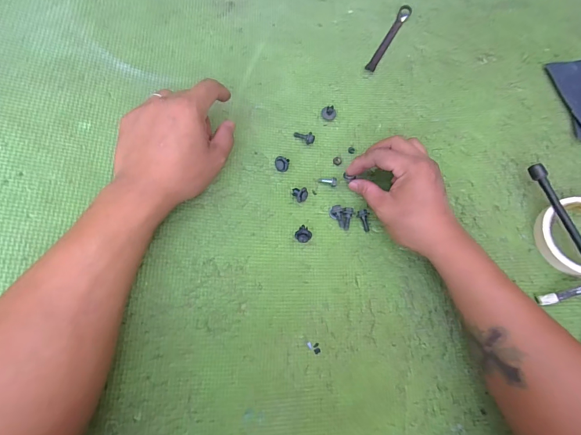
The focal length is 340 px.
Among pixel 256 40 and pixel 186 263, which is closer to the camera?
pixel 186 263

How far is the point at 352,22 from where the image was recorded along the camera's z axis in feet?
1.681

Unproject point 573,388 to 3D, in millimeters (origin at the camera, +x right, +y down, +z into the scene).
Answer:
(224, 135, 268)

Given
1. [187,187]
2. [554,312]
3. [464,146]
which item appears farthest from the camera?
[464,146]

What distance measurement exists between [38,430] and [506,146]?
0.551 meters

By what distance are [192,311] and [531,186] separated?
1.401 ft

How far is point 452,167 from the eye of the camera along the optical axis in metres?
0.438

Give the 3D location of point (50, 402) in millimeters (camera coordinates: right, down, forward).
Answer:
(-155, 119, 224)

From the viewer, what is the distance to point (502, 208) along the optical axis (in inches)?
16.53

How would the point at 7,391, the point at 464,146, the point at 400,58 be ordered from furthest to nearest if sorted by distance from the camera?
the point at 400,58
the point at 464,146
the point at 7,391

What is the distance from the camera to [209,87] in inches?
13.34

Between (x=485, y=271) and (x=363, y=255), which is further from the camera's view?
(x=363, y=255)

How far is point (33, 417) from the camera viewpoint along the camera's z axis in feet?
0.708

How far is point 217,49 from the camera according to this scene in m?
0.440

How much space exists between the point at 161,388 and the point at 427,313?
28.6 centimetres

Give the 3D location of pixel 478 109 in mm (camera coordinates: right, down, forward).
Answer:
(261, -151, 469)

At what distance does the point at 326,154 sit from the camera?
1.430 ft

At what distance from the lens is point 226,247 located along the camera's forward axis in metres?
0.369

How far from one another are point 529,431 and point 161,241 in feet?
1.229

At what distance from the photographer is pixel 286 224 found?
1.301ft

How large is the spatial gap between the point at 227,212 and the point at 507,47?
486 mm

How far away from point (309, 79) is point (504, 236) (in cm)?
32.0

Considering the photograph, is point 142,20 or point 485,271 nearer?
point 485,271
